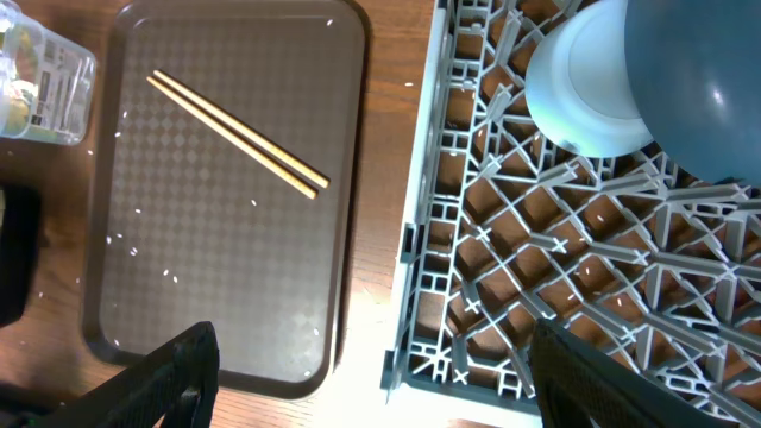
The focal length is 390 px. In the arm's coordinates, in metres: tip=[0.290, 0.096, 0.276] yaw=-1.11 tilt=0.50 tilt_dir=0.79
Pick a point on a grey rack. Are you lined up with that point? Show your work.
Grey rack: pixel (535, 262)
Where the gripper would land: (430, 262)
Offset right in the picture ≈ 0.097 m
Offset up in the picture ≈ 0.002 m
Picture right, in the arm's axes = (cos(yaw), sin(yaw)) = (cos(-1.11), sin(-1.11)) = (0.445, -0.896)
Picture up, in the arm's axes = (-sin(yaw), cos(yaw)) = (0.896, 0.445)
Move = offset right × picture right + offset up × picture up = 0.097 × (0.445, -0.896) + 0.002 × (0.896, 0.445) = (0.045, -0.086) m
Goal = tip + move = (0.290, 0.096) + (0.045, -0.086) = (0.335, 0.010) m
Length of the move = √(0.045² + (-0.086)²) = 0.097 m
Lined up (within 0.02 m)? 0.097 ≥ 0.02, so no
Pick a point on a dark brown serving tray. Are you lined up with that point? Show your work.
Dark brown serving tray: pixel (227, 262)
Where the gripper would land: (430, 262)
Offset right in the picture ≈ -0.215 m
Offset up in the picture ≈ -0.005 m
Picture right, in the arm's axes = (cos(yaw), sin(yaw)) = (cos(-1.11), sin(-1.11)) = (0.445, -0.896)
Picture up, in the arm's axes = (-sin(yaw), cos(yaw)) = (0.896, 0.445)
Move = offset right × picture right + offset up × picture up = -0.215 × (0.445, -0.896) + (-0.005) × (0.896, 0.445) = (-0.100, 0.190) m
Goal = tip + move = (0.290, 0.096) + (-0.100, 0.190) = (0.190, 0.286) m
Length of the move = √((-0.100)² + 0.190²) = 0.215 m
Lined up (within 0.02 m)? 0.215 ≥ 0.02, so no
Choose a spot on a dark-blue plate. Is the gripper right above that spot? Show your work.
Dark-blue plate: pixel (702, 71)
Where the gripper would land: (430, 262)
Offset right in the picture ≈ 0.169 m
Offset up in the picture ≈ 0.126 m
Picture right, in the arm's axes = (cos(yaw), sin(yaw)) = (cos(-1.11), sin(-1.11)) = (0.445, -0.896)
Picture up, in the arm's axes = (-sin(yaw), cos(yaw)) = (0.896, 0.445)
Move = offset right × picture right + offset up × picture up = 0.169 × (0.445, -0.896) + 0.126 × (0.896, 0.445) = (0.188, -0.095) m
Goal = tip + move = (0.290, 0.096) + (0.188, -0.095) = (0.478, 0.001) m
Length of the move = √(0.188² + (-0.095)²) = 0.211 m
Lined up (within 0.02 m)? 0.211 ≥ 0.02, so no
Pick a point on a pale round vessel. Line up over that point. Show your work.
Pale round vessel: pixel (589, 95)
Where the gripper would land: (430, 262)
Offset right in the picture ≈ 0.114 m
Offset up in the picture ≈ 0.124 m
Picture right, in the arm's axes = (cos(yaw), sin(yaw)) = (cos(-1.11), sin(-1.11)) = (0.445, -0.896)
Picture up, in the arm's axes = (-sin(yaw), cos(yaw)) = (0.896, 0.445)
Move = offset right × picture right + offset up × picture up = 0.114 × (0.445, -0.896) + 0.124 × (0.896, 0.445) = (0.162, -0.047) m
Goal = tip + move = (0.290, 0.096) + (0.162, -0.047) = (0.452, 0.049) m
Length of the move = √(0.162² + (-0.047)²) = 0.169 m
Lined up already (within 0.02 m)? 0.169 ≥ 0.02, so no
